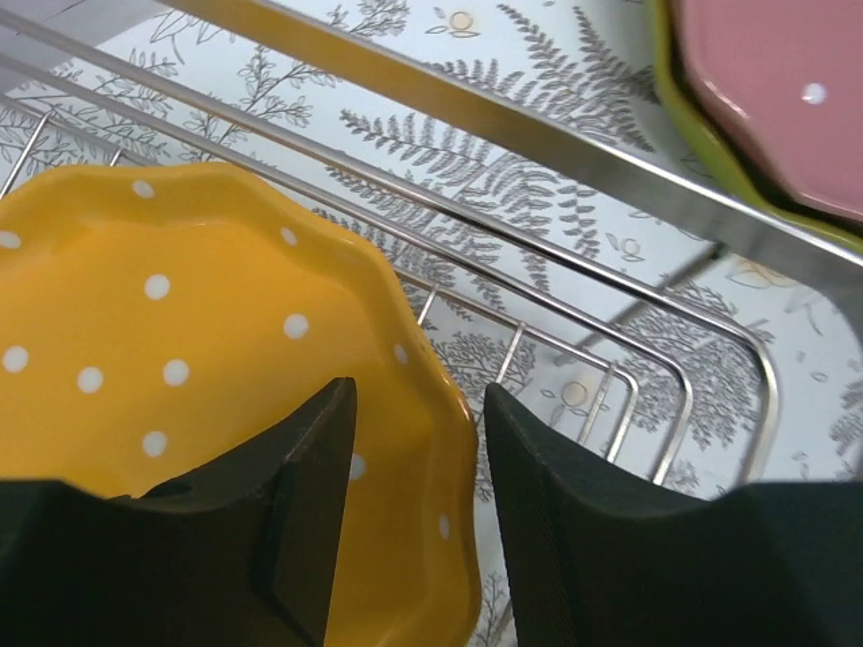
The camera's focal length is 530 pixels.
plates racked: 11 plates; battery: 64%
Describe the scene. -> A black gripper is positioned at the edge of an orange plate with white dots, which sits in a metal wire rack. Below is a white surface printed with leafy sprigs. A pink item with a green edge is partly visible at the top right.
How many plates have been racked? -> 11 plates have been racked.
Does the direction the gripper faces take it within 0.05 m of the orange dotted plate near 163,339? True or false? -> False.
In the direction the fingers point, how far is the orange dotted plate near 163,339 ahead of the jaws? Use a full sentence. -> The along-axis distance from the fingertips to the orange dotted plate near 163,339 works out to 0.016 m.
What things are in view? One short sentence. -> An orange dotted plate, a metal wire rack, a pink and green item, a leaf-patterned surface and black gripper fingers.
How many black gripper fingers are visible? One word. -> Two
